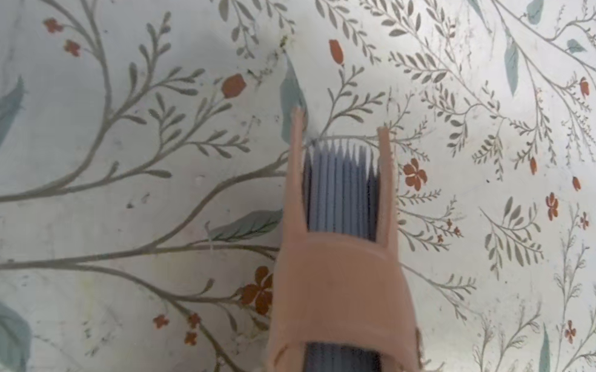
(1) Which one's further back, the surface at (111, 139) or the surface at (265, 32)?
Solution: the surface at (265, 32)
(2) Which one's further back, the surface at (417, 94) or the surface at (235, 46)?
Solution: the surface at (417, 94)
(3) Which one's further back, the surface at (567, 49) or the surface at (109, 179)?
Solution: the surface at (567, 49)
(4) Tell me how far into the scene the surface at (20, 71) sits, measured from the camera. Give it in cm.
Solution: 12.0 centimetres
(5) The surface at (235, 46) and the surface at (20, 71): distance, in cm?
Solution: 6.3 centimetres
